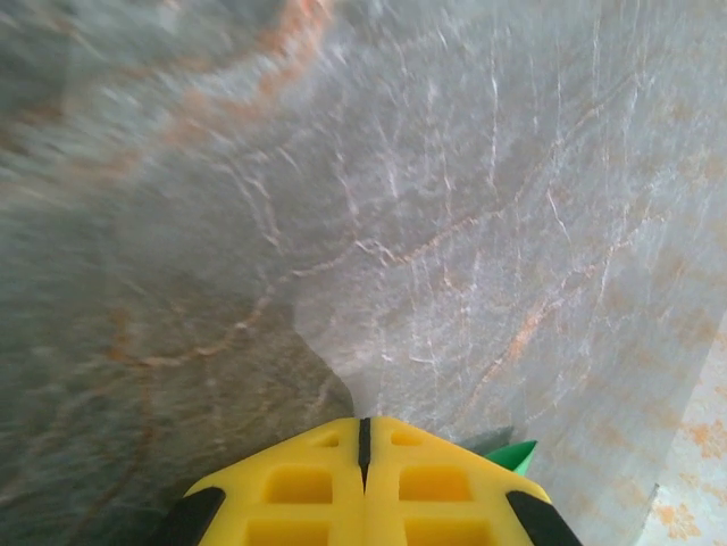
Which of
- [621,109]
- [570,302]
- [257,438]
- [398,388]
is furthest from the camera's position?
[570,302]

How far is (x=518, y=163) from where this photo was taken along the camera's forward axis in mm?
106

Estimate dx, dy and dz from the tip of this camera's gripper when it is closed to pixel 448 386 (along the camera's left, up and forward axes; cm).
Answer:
(-2.2, 0.6, 2.2)

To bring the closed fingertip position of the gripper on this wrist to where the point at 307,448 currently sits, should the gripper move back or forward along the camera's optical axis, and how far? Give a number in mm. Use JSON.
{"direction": "back", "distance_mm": 18}

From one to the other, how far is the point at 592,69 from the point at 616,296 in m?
0.114

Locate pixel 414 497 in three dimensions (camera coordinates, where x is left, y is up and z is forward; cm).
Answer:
(-0.9, -3.6, 7.2)

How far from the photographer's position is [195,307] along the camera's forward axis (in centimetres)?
6.1

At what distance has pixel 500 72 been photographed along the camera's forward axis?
0.295ft

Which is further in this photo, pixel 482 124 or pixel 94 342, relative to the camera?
pixel 482 124

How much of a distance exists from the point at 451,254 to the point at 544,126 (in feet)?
0.137

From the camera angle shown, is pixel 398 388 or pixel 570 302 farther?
pixel 570 302

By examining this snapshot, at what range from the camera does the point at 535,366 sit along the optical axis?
0.155 metres

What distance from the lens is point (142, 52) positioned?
47 mm

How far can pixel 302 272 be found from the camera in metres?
0.072

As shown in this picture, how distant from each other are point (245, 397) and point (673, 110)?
19.1cm

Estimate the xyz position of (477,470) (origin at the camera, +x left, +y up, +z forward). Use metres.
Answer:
(-0.018, -0.030, 0.068)

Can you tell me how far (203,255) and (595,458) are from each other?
0.990 feet

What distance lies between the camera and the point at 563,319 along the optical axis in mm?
159

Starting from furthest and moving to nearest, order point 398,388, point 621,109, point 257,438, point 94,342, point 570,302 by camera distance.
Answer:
point 570,302
point 621,109
point 398,388
point 257,438
point 94,342

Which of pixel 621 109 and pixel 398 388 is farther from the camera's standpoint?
pixel 621 109

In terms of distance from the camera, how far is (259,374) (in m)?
0.072

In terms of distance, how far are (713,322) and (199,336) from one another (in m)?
0.594

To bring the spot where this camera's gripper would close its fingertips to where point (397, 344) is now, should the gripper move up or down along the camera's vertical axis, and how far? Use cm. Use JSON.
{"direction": "up", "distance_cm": 2.0}

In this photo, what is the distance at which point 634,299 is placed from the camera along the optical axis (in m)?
0.219

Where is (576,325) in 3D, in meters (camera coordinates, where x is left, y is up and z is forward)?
(-0.085, -0.020, 0.172)

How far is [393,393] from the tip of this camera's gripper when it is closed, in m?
0.012

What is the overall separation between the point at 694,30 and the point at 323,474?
194mm
